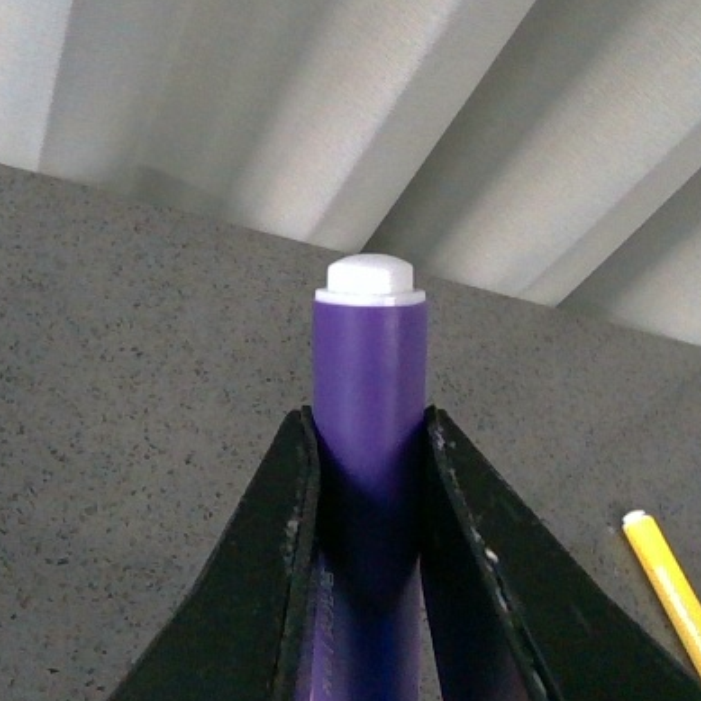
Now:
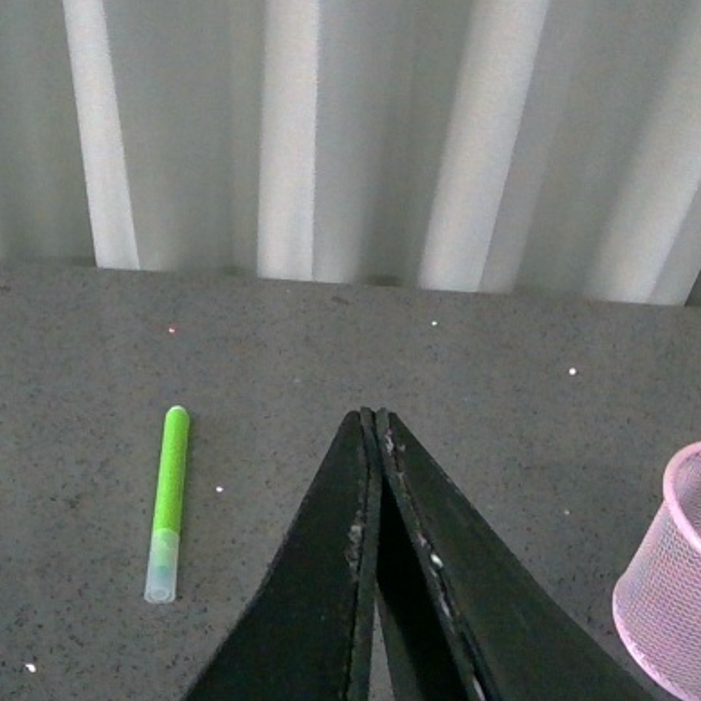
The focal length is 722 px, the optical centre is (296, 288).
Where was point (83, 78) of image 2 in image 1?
out of view
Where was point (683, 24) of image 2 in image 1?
out of view
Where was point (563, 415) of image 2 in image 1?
[60, 439]
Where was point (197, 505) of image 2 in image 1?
out of view
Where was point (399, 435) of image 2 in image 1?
on the gripper
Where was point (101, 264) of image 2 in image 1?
out of view
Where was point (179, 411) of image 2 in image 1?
out of view
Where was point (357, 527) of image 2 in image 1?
on the gripper
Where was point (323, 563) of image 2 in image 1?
on the gripper
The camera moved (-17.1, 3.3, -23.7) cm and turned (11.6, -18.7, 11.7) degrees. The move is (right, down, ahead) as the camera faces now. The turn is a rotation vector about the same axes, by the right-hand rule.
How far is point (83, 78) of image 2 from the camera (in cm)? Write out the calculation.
Same point in image 1: out of view, so can't triangulate
Estimated depth ≈ 52.8 cm
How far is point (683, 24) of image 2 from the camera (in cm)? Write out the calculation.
Same point in image 1: out of view, so can't triangulate
Estimated depth ≈ 53.1 cm
